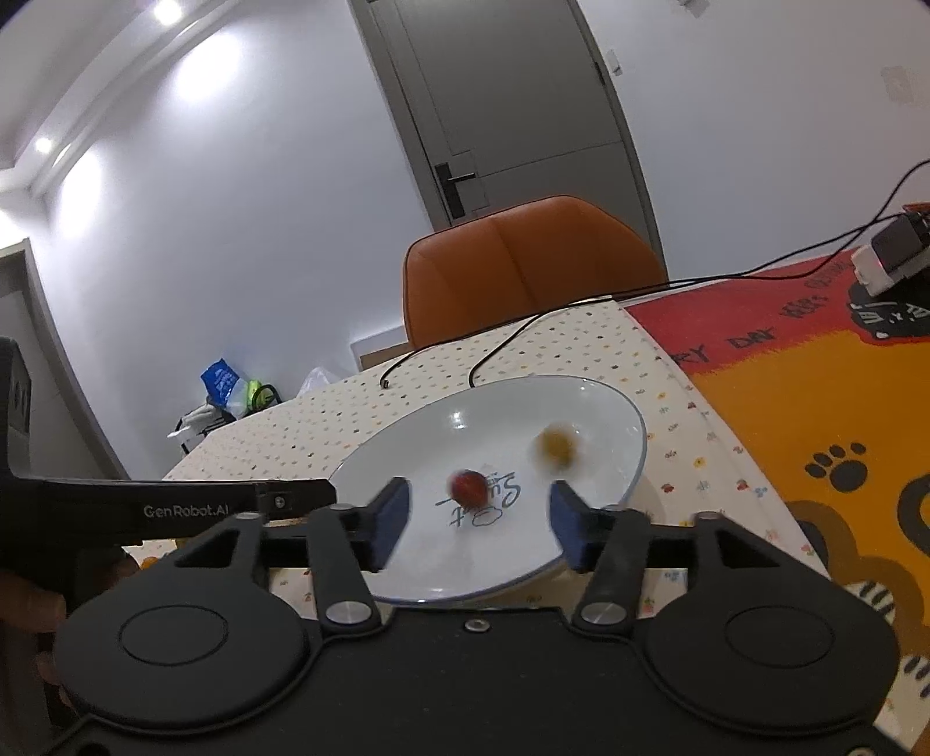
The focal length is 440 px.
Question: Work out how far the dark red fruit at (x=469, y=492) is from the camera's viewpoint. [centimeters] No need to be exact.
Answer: 25 centimeters

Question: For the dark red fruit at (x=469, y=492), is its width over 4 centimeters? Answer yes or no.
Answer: No

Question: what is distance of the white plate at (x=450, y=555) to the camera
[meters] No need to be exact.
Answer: 0.23 meters

